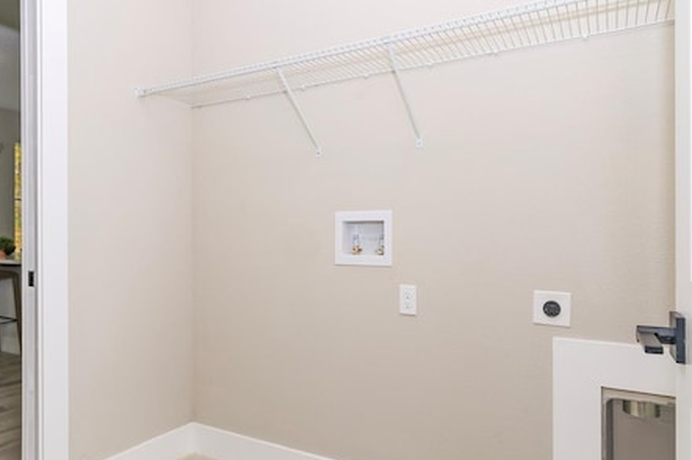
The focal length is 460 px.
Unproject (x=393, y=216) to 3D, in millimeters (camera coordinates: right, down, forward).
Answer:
(181, -46, 1723)

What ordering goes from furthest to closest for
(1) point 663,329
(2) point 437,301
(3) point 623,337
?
1. (2) point 437,301
2. (3) point 623,337
3. (1) point 663,329

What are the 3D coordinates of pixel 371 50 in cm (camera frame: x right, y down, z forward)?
(10, -67, 176)

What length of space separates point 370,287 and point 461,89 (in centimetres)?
78

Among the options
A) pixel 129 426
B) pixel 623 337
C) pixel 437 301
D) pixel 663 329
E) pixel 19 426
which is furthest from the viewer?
pixel 19 426

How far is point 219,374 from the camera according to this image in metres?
2.14

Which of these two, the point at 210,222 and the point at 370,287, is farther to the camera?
the point at 210,222

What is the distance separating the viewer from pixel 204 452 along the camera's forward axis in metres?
2.16

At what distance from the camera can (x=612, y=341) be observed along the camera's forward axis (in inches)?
53.6

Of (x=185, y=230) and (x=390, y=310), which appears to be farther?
(x=185, y=230)

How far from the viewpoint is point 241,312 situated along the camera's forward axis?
2083 mm

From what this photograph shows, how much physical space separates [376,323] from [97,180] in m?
1.24

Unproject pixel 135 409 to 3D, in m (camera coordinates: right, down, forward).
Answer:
(-0.92, 0.79, 1.97)

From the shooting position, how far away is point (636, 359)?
1.33 metres

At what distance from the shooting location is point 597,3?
141 cm

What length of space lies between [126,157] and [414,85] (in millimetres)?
1230

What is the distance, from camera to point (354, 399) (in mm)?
1782

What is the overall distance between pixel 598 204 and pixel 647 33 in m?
0.50

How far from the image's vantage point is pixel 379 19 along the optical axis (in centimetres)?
179

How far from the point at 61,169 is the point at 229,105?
75 centimetres

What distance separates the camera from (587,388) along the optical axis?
138 cm

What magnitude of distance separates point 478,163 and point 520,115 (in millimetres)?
199

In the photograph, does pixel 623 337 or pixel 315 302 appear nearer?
pixel 623 337
